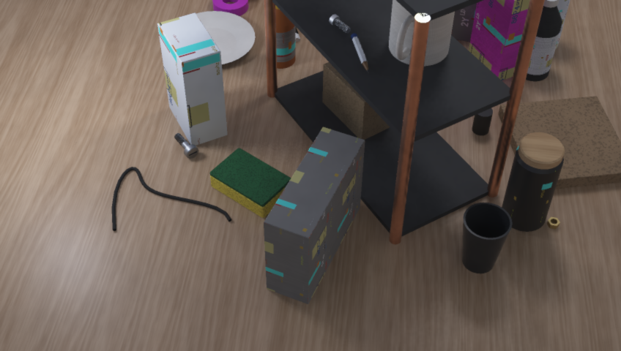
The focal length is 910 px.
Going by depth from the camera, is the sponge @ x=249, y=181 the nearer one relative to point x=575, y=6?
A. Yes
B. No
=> A
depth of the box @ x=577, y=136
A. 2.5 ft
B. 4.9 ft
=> B
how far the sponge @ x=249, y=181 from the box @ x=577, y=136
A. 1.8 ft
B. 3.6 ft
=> A
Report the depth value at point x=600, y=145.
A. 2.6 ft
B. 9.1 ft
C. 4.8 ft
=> C
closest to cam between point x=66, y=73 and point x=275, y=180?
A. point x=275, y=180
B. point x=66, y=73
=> A
